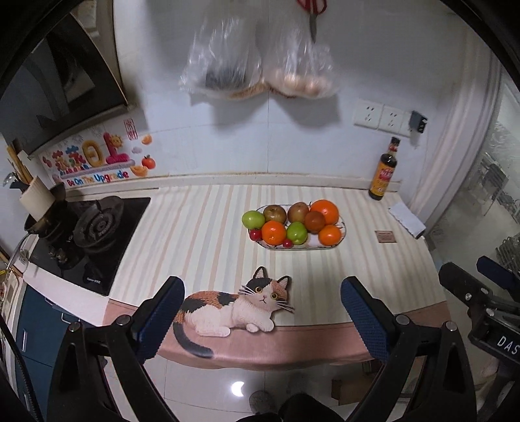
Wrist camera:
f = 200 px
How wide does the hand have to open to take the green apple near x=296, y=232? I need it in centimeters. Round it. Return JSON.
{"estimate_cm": 6}
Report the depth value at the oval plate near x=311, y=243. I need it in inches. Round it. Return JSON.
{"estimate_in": 21}
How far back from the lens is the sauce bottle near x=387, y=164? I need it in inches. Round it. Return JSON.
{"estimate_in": 22}
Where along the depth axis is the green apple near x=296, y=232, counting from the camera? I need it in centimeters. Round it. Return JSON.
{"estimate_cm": 49}
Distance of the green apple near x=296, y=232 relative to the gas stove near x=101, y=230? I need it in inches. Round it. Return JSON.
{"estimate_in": 26}
